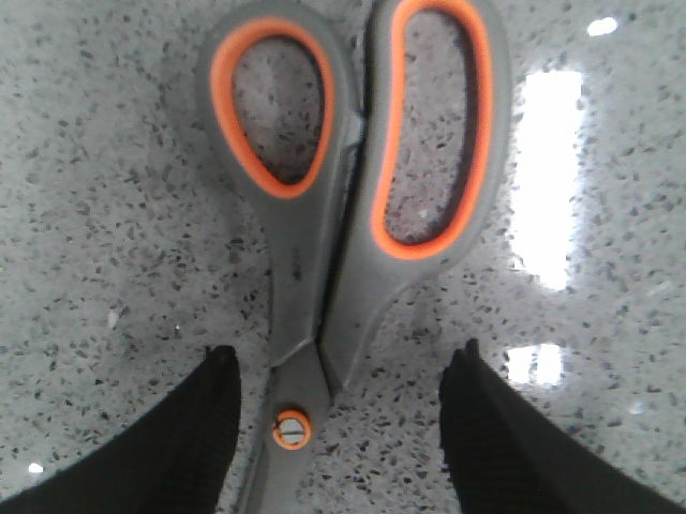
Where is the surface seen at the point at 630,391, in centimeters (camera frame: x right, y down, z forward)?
(7.5, 4.1, 14.0)

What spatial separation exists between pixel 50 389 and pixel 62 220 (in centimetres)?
5.1

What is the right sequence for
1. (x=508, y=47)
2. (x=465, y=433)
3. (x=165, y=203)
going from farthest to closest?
(x=165, y=203) → (x=508, y=47) → (x=465, y=433)

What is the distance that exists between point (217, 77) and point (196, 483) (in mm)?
91

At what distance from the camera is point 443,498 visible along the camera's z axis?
0.150 metres

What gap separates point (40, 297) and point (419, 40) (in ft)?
0.421

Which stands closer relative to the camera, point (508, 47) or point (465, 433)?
point (465, 433)

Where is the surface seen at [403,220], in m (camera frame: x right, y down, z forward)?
(0.016, -0.004, 0.141)

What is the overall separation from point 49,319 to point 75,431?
0.035 metres

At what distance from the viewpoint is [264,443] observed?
0.147 m

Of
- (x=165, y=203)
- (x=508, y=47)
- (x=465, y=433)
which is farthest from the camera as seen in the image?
(x=165, y=203)

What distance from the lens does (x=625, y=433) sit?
14.2cm

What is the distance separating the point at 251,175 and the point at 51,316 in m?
0.076

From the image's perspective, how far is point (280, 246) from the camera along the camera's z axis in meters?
0.136

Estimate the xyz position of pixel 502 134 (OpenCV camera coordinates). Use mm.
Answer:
(38, -24, 126)

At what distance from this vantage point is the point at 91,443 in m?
0.160

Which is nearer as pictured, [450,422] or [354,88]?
[450,422]

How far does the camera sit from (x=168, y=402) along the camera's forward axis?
8.7 centimetres

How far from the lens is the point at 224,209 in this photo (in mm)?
146

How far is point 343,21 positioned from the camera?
136 millimetres

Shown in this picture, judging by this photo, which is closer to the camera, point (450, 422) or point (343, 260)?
point (450, 422)

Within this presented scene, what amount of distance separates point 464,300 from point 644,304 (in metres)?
0.045

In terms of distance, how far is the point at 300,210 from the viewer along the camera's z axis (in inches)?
5.19
